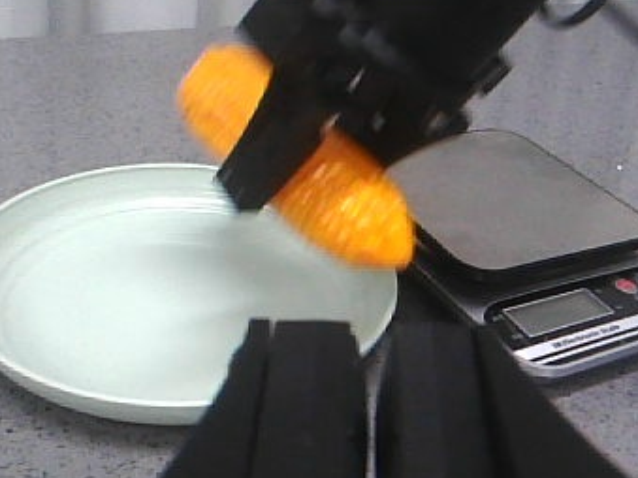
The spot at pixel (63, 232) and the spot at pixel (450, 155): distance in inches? 9 inches.
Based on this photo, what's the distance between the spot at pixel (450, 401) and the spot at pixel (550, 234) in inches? 15 inches.
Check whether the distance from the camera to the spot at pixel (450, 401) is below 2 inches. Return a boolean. False
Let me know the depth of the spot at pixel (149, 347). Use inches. 16 inches.
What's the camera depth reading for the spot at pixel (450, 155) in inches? 22 inches.
